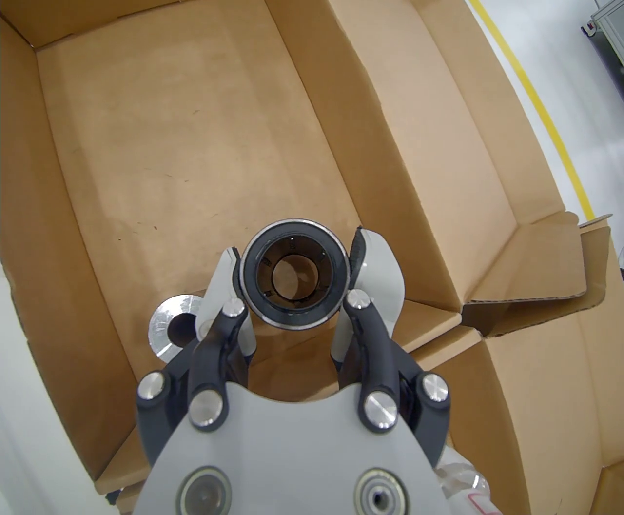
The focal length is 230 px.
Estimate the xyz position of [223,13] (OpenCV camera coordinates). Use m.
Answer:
(-0.067, -0.202, 0.190)

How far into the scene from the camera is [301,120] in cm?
19.2

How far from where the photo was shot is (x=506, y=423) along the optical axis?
0.434 ft

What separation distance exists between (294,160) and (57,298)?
17.5 centimetres

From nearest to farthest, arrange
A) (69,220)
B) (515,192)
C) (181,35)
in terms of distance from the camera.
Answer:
1. (69,220)
2. (181,35)
3. (515,192)

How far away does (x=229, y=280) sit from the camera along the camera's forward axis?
0.10 metres

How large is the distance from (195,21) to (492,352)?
330 millimetres

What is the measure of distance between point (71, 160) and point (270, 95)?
0.16 m

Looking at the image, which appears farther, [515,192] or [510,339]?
[515,192]

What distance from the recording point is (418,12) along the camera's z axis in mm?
249

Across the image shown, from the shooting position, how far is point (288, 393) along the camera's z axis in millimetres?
118

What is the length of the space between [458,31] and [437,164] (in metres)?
0.24

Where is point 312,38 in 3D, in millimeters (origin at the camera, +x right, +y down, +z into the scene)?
(8, -150, 161)

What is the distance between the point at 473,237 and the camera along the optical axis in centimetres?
14.9

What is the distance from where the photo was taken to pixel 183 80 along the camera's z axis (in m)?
0.18

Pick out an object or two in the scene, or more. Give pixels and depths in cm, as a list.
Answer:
- cylindrical bearing (251,283): 10.4 cm

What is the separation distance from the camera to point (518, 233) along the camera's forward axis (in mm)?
221

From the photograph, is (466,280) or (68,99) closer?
(466,280)
